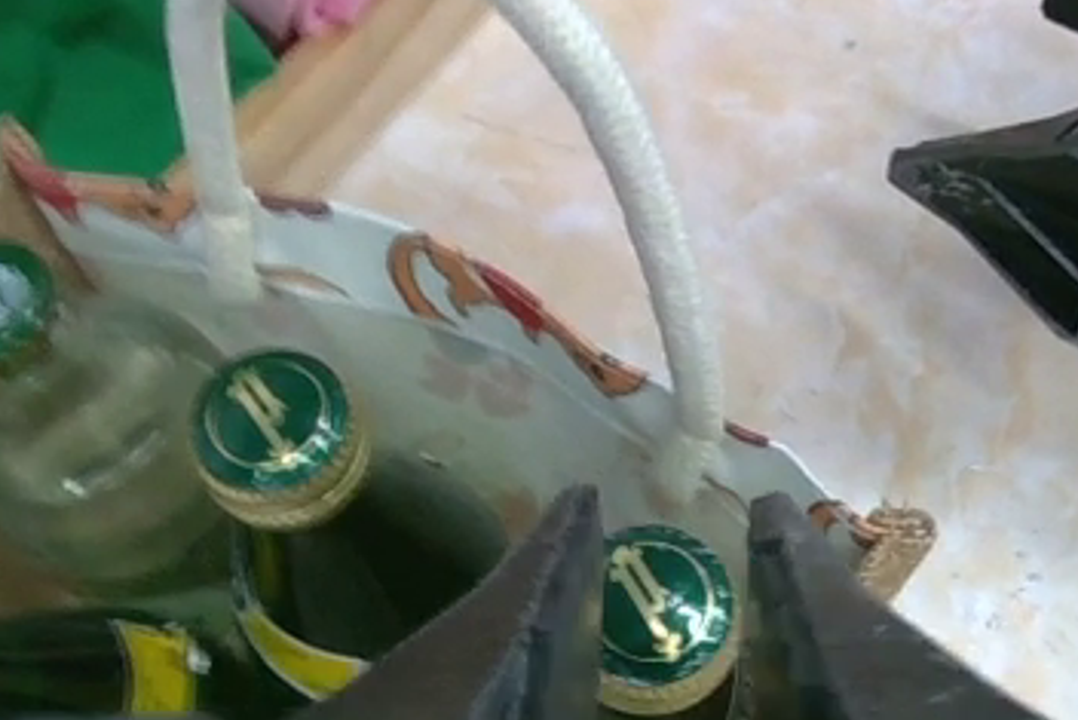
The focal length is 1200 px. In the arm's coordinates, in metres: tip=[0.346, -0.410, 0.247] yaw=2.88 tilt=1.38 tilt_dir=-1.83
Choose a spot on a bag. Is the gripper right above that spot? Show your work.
Bag: at (473, 381)
Spot straight below the gripper: (678, 603)
Error right in the picture ~ -0.049 m
Error up in the picture ~ 0.079 m
Picture right, in the arm's axes = (cos(yaw), sin(yaw)) = (cos(2.88), sin(2.88)) = (-0.966, 0.259)
Picture up, in the arm's axes = (-sin(yaw), cos(yaw)) = (-0.259, -0.966)
Move = error right * picture right + error up * picture up = -0.049 * (-0.966, 0.259) + 0.079 * (-0.259, -0.966) = (0.027, -0.089) m
Target = tip + move = (0.346, -0.410) + (0.027, -0.089) = (0.373, -0.499) m
Length of the move = sqrt(0.027**2 + (-0.089)**2) = 0.093 m
Lined up (within 0.02 m)? 0.093 >= 0.02, so no
